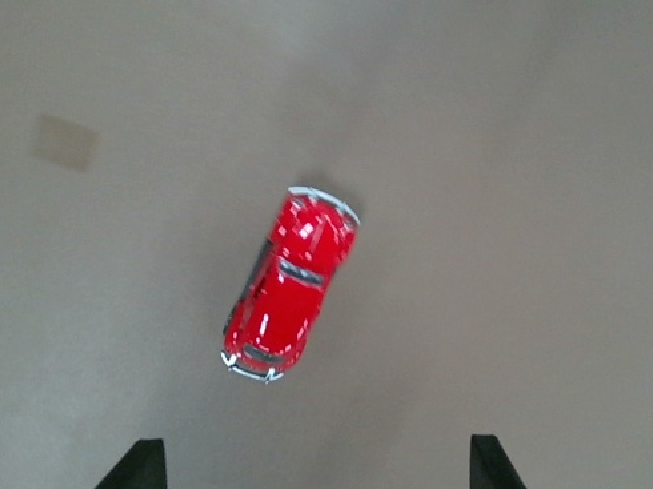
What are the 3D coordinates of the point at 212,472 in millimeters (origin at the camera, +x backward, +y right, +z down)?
(-332, -73, 146)

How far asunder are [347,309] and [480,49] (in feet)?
0.57

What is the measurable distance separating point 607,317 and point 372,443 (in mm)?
182

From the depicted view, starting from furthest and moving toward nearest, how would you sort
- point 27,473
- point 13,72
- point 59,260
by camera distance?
point 27,473 > point 59,260 > point 13,72

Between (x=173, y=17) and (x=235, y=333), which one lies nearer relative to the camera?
(x=173, y=17)

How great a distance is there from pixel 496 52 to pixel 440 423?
239 mm

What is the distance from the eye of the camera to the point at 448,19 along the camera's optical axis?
0.29 metres

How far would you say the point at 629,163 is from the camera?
1.052 feet

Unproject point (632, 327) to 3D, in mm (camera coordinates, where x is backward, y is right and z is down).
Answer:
(-348, 214, 58)

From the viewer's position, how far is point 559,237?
0.33m

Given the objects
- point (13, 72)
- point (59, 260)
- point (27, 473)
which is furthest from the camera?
point (27, 473)

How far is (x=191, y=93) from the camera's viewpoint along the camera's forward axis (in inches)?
11.08

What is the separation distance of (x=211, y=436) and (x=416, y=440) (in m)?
0.14

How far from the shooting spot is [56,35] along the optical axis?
0.27m

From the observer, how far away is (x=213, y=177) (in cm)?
29.2

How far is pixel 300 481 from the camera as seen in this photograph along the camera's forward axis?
34.2 cm

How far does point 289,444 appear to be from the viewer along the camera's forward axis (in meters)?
0.34

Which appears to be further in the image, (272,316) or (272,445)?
(272,445)

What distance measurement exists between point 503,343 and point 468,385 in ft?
0.12

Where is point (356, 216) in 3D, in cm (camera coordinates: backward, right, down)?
(-30.7, 1.8, -1.7)

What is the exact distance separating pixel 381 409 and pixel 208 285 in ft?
0.46

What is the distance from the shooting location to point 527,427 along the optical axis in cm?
35.5

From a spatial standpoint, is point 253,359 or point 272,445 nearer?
point 253,359
